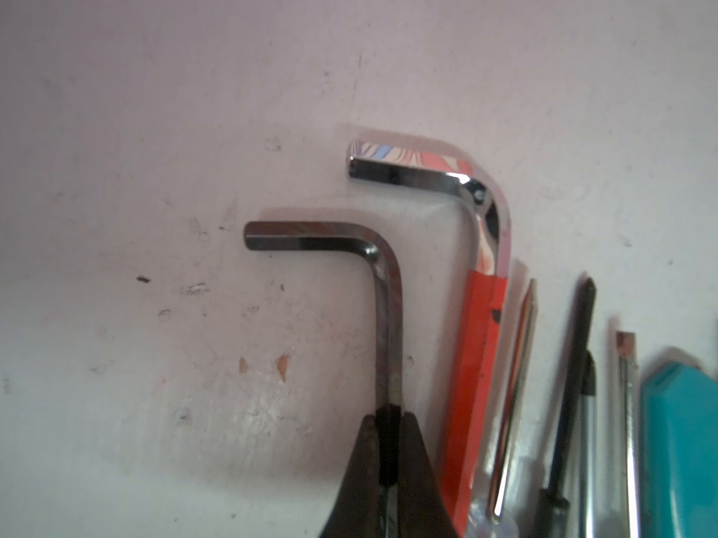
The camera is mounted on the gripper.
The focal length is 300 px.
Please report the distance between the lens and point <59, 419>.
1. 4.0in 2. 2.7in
1
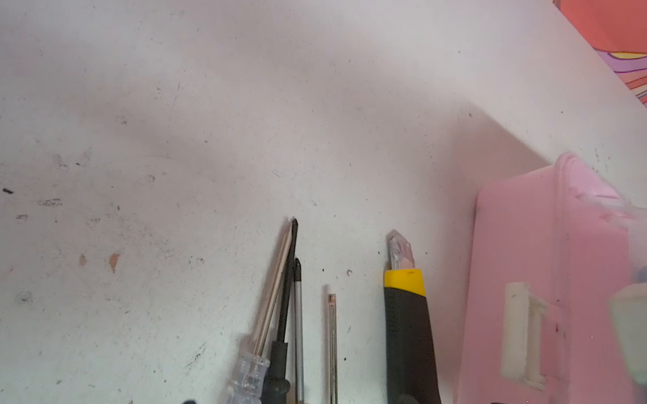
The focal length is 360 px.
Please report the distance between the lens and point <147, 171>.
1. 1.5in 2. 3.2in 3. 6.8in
3
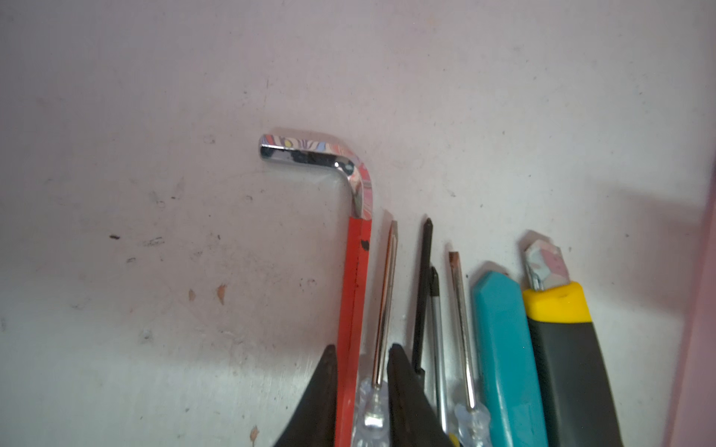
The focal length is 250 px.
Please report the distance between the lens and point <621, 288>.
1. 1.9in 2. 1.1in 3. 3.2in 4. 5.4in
4
